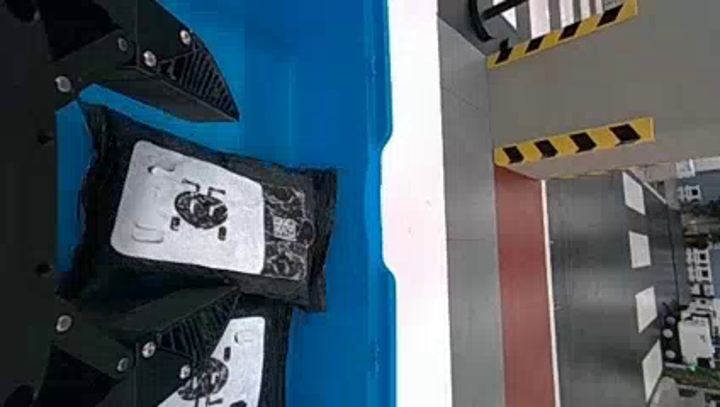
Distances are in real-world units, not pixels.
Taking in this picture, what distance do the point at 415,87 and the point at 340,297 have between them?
0.856 feet

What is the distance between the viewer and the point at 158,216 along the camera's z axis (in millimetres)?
164

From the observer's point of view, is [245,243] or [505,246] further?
[505,246]

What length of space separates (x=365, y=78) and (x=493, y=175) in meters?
2.168

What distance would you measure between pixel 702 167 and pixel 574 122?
1143.0 cm

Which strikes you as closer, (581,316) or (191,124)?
(191,124)

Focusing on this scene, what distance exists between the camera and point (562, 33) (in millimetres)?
2062

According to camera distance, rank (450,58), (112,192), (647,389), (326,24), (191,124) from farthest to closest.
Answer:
1. (647,389)
2. (450,58)
3. (326,24)
4. (191,124)
5. (112,192)

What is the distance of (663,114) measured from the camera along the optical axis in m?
1.699

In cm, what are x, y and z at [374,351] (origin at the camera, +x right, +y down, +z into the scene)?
(0.5, 8.7, 21.3)

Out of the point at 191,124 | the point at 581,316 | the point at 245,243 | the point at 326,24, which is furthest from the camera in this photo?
the point at 581,316

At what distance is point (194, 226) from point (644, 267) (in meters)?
7.779

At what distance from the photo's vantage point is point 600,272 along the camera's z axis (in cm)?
402.6

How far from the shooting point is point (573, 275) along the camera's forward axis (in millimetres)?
3314

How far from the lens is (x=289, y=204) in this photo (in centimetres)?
21.1

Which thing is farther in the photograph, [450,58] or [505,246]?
[505,246]

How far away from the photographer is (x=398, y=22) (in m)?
0.390

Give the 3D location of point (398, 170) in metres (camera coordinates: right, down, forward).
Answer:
(0.032, -0.031, 0.360)

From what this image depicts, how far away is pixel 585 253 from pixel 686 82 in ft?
7.814

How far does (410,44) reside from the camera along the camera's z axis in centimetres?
40.1

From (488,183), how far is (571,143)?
1.596ft

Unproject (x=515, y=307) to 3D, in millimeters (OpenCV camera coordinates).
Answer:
(940, 668, 2309)

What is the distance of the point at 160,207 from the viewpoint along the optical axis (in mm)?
165
